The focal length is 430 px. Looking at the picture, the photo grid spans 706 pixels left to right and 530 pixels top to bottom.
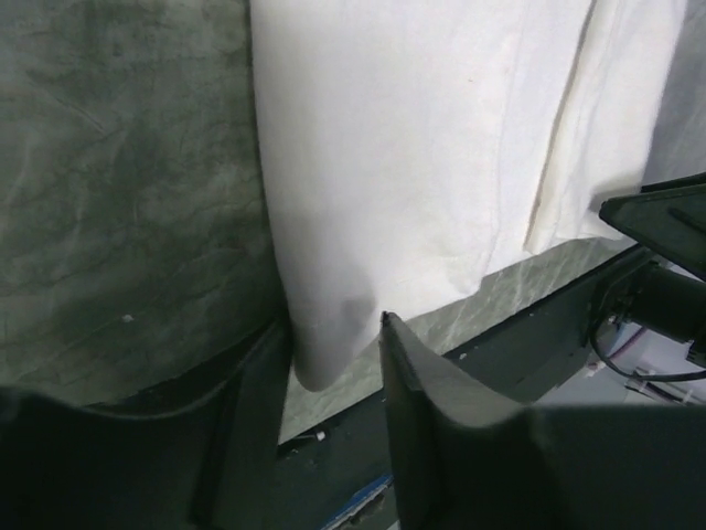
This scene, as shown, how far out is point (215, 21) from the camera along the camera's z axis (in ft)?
0.327

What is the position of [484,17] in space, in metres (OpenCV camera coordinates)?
(0.046, -0.086, 0.147)

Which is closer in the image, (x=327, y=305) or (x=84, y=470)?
(x=84, y=470)

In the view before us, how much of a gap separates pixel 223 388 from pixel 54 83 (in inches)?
2.73

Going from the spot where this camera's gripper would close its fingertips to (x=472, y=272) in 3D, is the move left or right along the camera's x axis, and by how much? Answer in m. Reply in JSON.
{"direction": "right", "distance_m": 0.061}

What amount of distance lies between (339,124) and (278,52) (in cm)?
2.7

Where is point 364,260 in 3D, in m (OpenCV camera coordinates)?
(0.005, -0.003, 0.154)

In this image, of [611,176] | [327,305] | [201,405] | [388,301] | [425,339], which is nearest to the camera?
[201,405]

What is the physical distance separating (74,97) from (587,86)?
0.686ft

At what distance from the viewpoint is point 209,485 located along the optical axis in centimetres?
6.7

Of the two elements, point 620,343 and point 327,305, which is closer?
point 327,305

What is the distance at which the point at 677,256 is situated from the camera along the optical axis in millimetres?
249

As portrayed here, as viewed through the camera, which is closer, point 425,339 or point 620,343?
point 425,339

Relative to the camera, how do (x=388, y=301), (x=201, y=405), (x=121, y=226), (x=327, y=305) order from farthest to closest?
(x=388, y=301)
(x=327, y=305)
(x=121, y=226)
(x=201, y=405)

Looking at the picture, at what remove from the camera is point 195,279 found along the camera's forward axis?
12.4 centimetres

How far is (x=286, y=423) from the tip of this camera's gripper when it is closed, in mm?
57

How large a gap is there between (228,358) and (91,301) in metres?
0.040

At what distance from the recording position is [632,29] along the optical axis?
0.212m

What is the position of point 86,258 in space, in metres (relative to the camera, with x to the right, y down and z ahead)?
(-0.063, -0.002, 0.102)

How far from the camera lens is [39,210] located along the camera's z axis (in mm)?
92

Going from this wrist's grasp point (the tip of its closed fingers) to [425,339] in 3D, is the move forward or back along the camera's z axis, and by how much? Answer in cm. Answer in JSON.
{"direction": "forward", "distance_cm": 7.2}

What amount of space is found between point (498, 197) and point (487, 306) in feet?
0.281

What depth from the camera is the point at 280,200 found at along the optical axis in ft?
0.411

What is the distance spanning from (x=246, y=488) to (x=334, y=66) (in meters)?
0.106

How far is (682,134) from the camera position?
1.217 ft

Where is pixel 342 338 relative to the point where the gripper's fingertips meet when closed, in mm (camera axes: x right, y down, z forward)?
(3, 8, 7)

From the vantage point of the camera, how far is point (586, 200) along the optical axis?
0.257m
